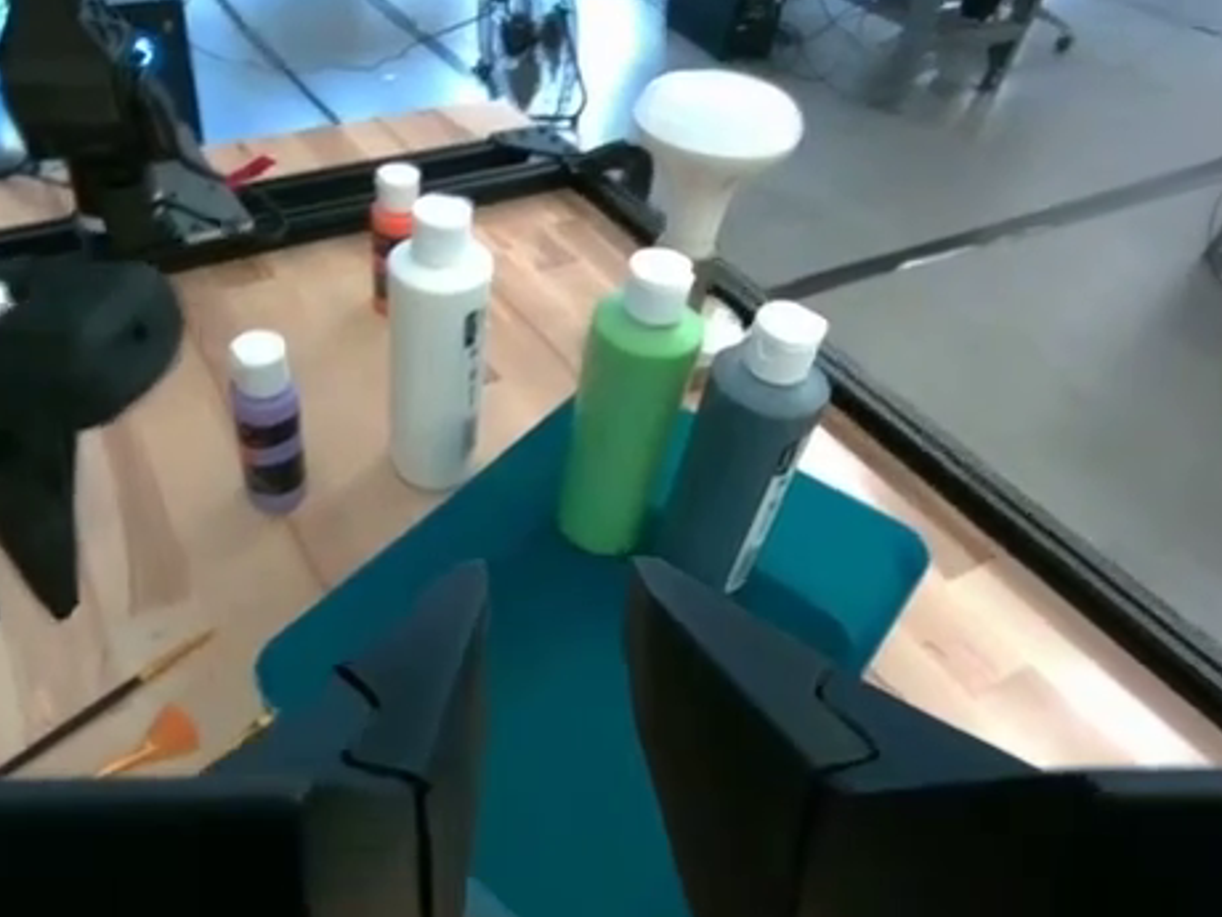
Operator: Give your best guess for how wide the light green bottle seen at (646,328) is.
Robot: 4.4 centimetres
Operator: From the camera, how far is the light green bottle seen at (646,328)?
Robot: 37.2 centimetres
